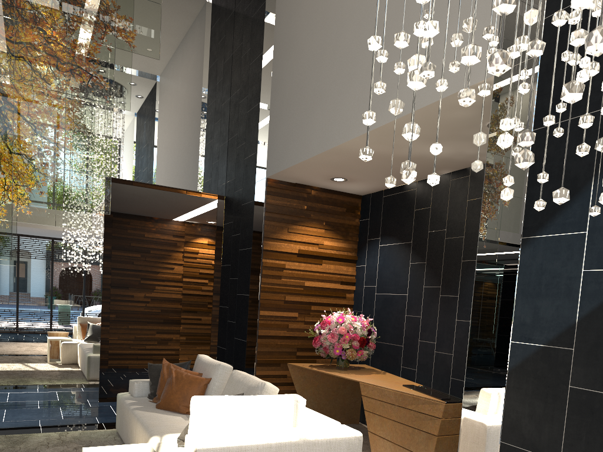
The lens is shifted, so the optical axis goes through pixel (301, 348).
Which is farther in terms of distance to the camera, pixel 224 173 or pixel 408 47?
pixel 224 173

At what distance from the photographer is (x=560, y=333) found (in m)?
2.51

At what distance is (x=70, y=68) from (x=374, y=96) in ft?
10.5

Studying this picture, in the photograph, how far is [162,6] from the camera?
247 inches

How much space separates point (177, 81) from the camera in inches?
254

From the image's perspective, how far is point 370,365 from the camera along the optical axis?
6.08m

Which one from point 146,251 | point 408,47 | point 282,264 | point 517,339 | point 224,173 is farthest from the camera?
point 146,251

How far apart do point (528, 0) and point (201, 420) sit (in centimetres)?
287

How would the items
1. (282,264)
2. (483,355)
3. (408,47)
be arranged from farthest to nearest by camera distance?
(282,264)
(408,47)
(483,355)

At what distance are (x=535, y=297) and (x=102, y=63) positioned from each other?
16.2ft

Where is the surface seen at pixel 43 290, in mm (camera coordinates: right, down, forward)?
(-3053, -680, 6004)

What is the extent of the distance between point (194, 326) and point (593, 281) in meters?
8.27

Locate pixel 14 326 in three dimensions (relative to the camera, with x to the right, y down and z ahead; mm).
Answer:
(-3339, -251, 5906)

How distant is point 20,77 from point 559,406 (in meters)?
5.47

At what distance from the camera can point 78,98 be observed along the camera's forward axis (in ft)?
16.9

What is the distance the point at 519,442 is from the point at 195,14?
6.55 metres

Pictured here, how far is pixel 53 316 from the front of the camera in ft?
20.0

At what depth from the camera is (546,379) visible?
2.57 metres

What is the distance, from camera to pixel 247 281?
20.2ft

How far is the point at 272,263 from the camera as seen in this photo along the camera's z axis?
19.1ft

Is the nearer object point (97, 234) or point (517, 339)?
point (517, 339)

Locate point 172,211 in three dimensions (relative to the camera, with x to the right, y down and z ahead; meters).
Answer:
(-2.16, -2.29, 8.52)

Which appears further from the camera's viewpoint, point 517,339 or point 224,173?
point 224,173
